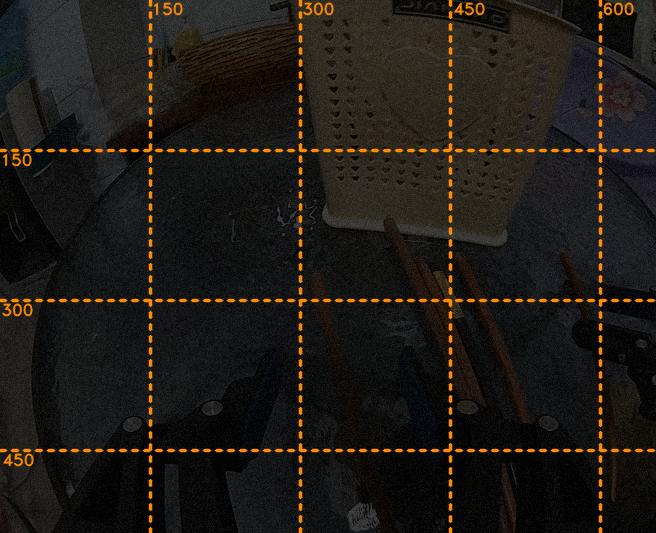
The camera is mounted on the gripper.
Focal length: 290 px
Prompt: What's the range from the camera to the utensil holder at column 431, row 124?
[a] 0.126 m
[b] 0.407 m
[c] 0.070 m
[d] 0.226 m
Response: [a] 0.126 m

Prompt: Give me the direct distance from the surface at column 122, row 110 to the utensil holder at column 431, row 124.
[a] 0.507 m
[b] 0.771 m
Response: [b] 0.771 m

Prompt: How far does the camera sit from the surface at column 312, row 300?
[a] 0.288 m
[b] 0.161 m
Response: [b] 0.161 m

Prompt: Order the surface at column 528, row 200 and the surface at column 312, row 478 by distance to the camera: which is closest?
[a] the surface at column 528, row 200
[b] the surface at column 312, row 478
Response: [b] the surface at column 312, row 478

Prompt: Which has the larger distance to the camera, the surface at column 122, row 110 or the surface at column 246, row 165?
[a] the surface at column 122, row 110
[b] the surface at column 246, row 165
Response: [a] the surface at column 122, row 110

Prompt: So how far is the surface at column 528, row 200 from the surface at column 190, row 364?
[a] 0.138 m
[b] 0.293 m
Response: [b] 0.293 m

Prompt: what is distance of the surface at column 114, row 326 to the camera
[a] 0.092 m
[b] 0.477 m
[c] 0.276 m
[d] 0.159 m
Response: [d] 0.159 m

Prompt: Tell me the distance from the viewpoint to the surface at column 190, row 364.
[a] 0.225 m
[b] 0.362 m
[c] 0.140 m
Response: [c] 0.140 m

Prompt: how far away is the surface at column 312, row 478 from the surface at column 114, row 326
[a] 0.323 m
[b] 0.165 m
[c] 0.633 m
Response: [b] 0.165 m

